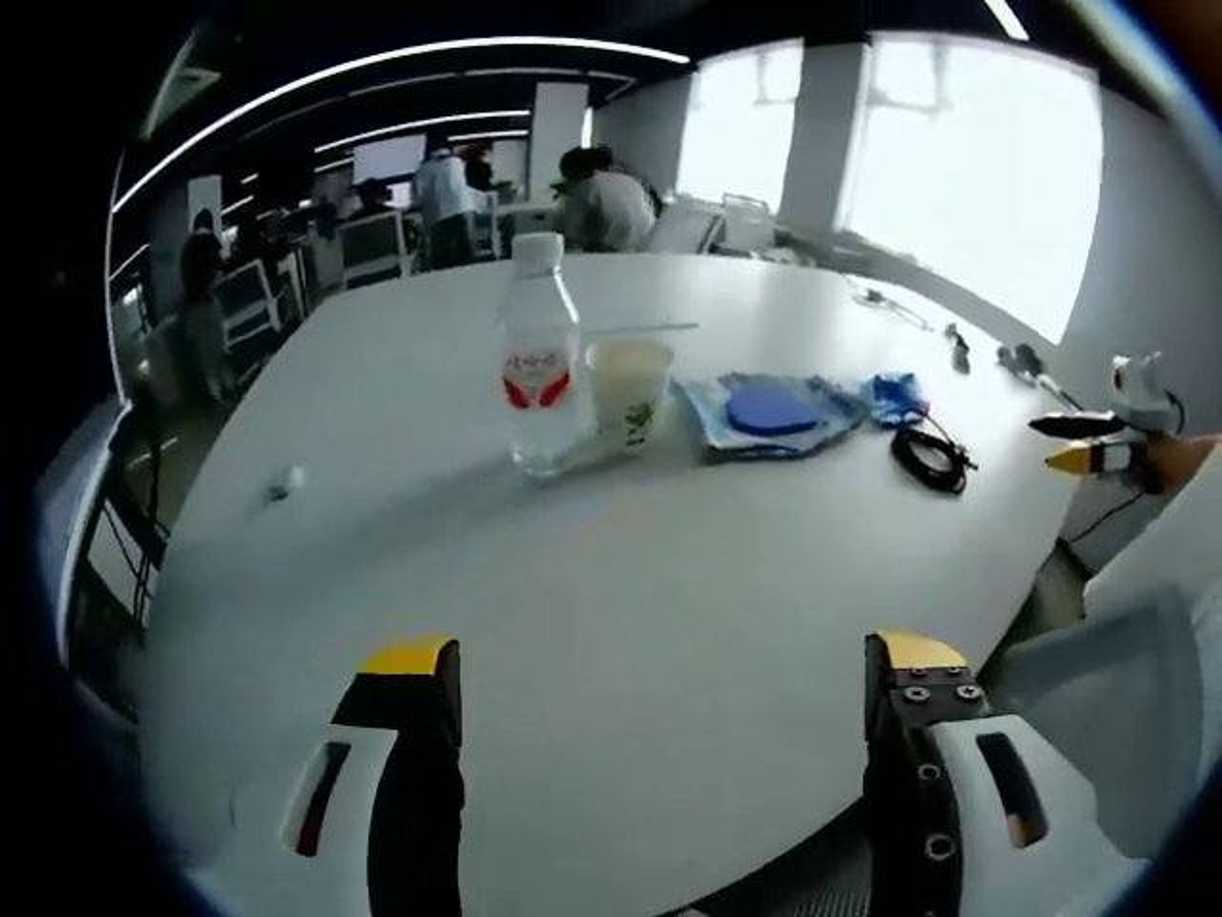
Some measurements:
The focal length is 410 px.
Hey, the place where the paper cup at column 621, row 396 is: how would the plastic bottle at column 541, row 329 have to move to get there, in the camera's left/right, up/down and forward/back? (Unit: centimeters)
4.7 right, 3.4 down and 5.5 forward
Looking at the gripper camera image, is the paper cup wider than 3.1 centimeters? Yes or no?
Yes.
